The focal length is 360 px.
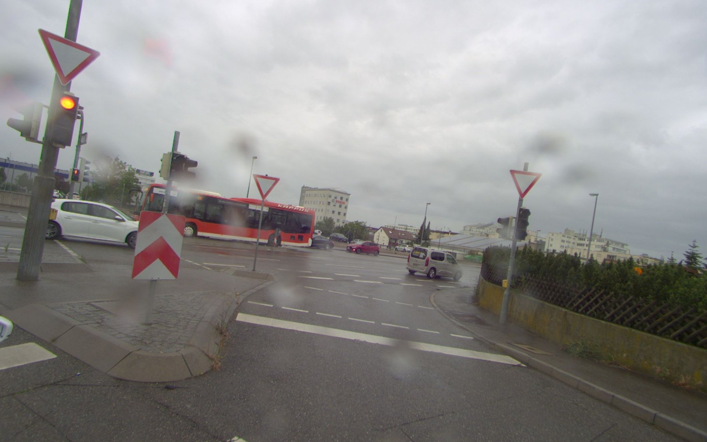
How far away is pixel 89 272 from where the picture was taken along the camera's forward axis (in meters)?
7.80

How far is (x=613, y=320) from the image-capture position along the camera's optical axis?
7207mm

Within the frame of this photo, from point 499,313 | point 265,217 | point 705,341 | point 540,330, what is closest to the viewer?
point 705,341

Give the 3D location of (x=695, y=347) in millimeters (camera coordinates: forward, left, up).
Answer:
(5656, -5363, -1912)

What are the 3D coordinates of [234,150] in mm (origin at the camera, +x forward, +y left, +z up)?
(10991, 3551, 2015)

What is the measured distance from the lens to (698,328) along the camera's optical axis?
5.82 metres

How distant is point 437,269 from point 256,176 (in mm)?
15060

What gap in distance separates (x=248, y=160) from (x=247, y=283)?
3.55 m

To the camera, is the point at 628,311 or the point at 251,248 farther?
the point at 251,248

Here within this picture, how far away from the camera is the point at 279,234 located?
2501cm

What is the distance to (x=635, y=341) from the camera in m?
6.46

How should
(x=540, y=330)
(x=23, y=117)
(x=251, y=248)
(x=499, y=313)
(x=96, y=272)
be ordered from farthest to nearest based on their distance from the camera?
(x=251, y=248) > (x=499, y=313) > (x=540, y=330) > (x=96, y=272) > (x=23, y=117)

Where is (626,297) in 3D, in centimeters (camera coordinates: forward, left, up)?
(685, -516, -140)

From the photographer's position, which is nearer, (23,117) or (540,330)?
(23,117)

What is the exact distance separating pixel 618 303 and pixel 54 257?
11863mm

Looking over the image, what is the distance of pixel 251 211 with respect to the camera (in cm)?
2536

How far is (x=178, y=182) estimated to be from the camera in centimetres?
842

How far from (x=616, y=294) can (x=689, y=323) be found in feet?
4.20

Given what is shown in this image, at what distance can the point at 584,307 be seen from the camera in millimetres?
7554

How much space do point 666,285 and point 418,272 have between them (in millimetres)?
16159

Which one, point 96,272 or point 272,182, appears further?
point 272,182

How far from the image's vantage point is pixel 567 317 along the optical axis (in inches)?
308

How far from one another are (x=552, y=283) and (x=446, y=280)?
1444cm
